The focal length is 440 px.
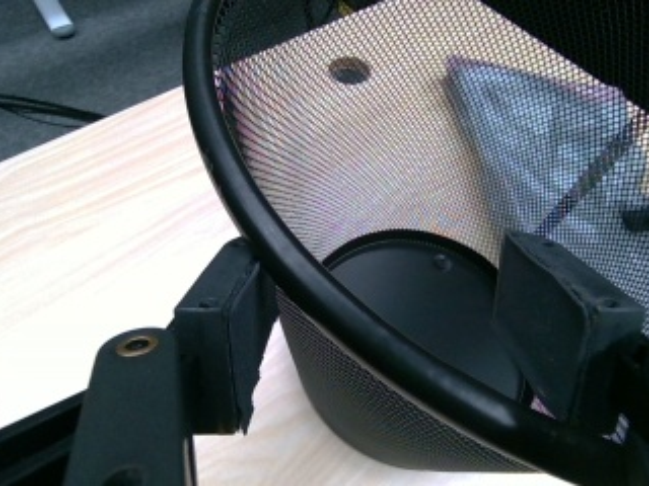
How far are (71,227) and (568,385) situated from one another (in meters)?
0.42

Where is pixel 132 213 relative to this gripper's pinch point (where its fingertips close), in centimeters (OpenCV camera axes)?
(-18.7, -3.4, 29.2)

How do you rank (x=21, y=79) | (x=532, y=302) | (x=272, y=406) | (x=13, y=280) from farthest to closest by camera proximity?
(x=21, y=79)
(x=13, y=280)
(x=272, y=406)
(x=532, y=302)

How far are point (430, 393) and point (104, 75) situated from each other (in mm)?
1596

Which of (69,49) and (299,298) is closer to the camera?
(299,298)

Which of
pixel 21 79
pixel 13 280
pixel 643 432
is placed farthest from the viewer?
pixel 21 79

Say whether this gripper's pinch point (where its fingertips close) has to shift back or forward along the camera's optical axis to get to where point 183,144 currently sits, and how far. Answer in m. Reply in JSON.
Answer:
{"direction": "forward", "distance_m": 0.336}

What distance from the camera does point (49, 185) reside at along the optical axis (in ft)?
1.37

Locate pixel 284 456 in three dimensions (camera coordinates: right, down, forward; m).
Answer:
(-0.027, 0.149, 0.307)

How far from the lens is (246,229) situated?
9.0 centimetres

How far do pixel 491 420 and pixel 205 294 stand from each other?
5.2 cm

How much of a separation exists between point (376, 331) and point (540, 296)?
0.115 feet

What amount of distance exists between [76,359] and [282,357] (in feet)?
0.50

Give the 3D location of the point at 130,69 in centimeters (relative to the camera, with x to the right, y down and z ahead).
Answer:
(-60.7, -54.6, 141.8)

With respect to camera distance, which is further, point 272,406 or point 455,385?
point 272,406

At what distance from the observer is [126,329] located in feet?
1.15

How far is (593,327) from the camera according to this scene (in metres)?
0.07

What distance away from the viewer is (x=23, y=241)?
0.39 metres

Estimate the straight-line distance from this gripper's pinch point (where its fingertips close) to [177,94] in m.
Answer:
0.45

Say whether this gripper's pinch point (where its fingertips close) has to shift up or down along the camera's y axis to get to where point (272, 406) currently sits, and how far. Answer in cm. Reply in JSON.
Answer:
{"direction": "down", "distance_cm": 11.2}

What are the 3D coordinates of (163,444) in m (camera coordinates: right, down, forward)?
(-0.019, 0.024, 0.052)

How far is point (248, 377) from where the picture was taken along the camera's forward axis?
0.08 metres

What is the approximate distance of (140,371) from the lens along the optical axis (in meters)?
0.06

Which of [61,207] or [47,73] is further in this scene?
[47,73]

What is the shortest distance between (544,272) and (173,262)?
0.34m

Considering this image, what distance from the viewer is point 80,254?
382mm

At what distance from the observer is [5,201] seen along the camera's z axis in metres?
0.41
